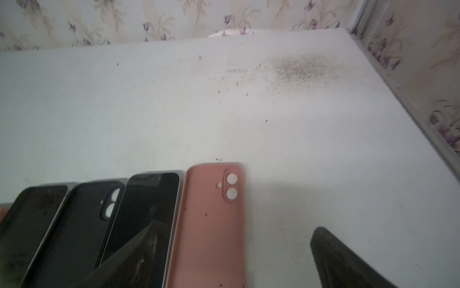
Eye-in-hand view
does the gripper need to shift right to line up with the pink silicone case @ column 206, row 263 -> No.
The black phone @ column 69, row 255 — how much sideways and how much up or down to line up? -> 17.8 centimeters left, then 9.5 centimeters down.
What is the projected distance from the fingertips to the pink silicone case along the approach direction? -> About 3.4 centimeters.
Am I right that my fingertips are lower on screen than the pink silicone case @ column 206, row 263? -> No.
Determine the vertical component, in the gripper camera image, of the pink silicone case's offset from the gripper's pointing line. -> 9.0 centimeters down.
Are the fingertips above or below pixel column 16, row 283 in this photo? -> Above.
